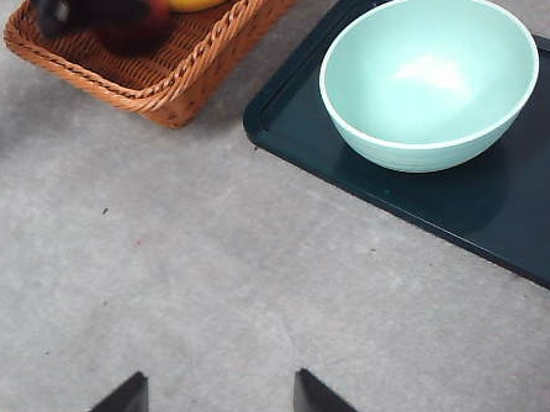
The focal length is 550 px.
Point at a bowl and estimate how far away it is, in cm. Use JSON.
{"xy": [426, 79], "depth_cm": 37.8}
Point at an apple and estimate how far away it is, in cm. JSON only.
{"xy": [130, 38], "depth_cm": 45.1}
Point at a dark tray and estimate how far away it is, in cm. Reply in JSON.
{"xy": [522, 205], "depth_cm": 33.1}
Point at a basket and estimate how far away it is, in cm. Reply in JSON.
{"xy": [165, 85], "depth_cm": 37.2}
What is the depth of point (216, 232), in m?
0.382
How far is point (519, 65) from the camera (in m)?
0.322
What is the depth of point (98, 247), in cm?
40.4
